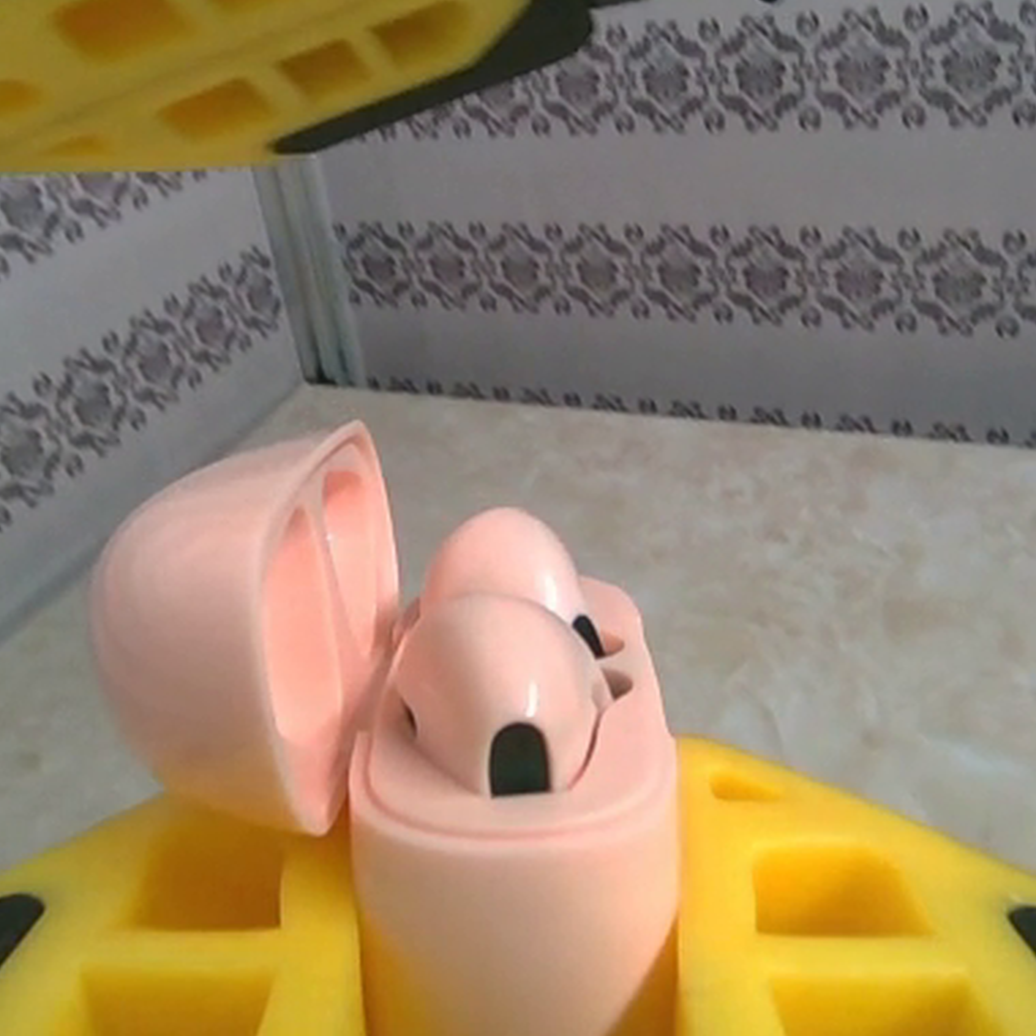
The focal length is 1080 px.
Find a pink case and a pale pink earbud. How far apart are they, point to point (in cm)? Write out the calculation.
Pink case: pixel (265, 669), depth ≈ 6.1 cm
Pale pink earbud: pixel (500, 688), depth ≈ 6.3 cm
Difference in the image plane ≈ 1.3 cm
Depth difference = 6.3 - 6.1 = 0.2 cm
Total distance = √(difference in the image plane² + depth difference²) = √(1.3² + 0.2²) = 1.3 cm
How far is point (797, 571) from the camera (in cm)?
54.8
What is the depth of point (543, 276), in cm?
77.7
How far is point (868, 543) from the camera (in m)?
0.559
